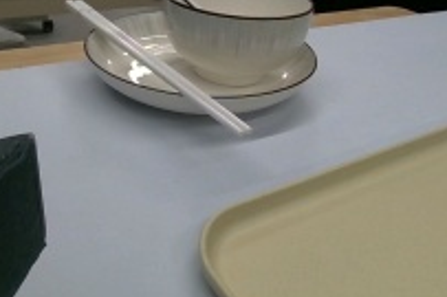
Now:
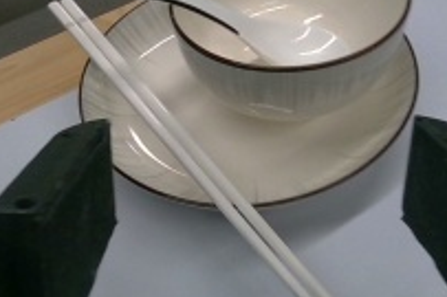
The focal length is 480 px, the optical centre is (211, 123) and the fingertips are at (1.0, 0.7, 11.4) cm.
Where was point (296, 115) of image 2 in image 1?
[236, 61]
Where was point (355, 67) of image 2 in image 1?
[276, 28]
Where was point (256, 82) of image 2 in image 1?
[215, 28]
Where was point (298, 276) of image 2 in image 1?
[233, 122]
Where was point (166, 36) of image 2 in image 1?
[147, 37]
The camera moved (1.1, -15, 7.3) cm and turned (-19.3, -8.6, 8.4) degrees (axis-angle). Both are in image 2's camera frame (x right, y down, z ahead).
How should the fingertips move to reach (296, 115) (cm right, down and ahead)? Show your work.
Same point in image 1: (236, 61)
Lens distortion: small
Corrected for the turn = (236, 61) rotated by (19.3, 8.6, -8.4) degrees = (293, -130)
Parallax in y = -130 − 115 = -245 px
Pixels from centre = -130 − 123 = -253 px
Depth = (focal length × move down − pixels from centre × move ahead) ÷ parallax = (480 × (-15) − (-253) × 7.3) ÷ (-245) = (-7200 − (-1846.9)) ÷ (-245) = -5353.1 ÷ (-245) = 21.8 cm
Right of the camera = (x − centre x) × depth ÷ focal length = (296 − 211) × 21.8 ÷ 480 = 3.9 cm
Down from the camera = (y − centre y) × depth ÷ focal length = (115 − 123) × 21.8 ÷ 480 = -0.4 cm
From the fingertips = (right, down, depth) − fingertips = (3.9, -0.4, 21.8) − (1.0, 0.7, 11.4) = (2.9, -1.1, 10.4) cm
Between the fingers? no
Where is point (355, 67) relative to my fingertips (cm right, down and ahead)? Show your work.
Same point in image 1: (276, 28)
Lens distortion: small
Corrected for the turn = (276, 28) rotated by (19.3, 8.6, -8.4) degrees = (336, -183)
Parallax in y = -183 − 67 = -250 px
Pixels from centre = -183 − 123 = -306 px
Depth = (focal length × move down − pixels from centre × move ahead) ÷ parallax = (480 × (-15) − (-306) × 7.3) ÷ (-250) = (-7200 − (-2233.8)) ÷ (-250) = -4966.2 ÷ (-250) = 19.9 cm
Right of the camera = (x − centre x) × depth ÷ focal length = (355 − 211) × 19.9 ÷ 480 = 6.0 cm
Down from the camera = (y − centre y) × depth ÷ focal length = (67 − 123) × 19.9 ÷ 480 = -2.3 cm
From the fingertips = (right, down, depth) − fingertips = (6.0, -2.3, 19.9) − (1.0, 0.7, 11.4) = (5.0, -3.0, 8.5) cm
Between the fingers? no
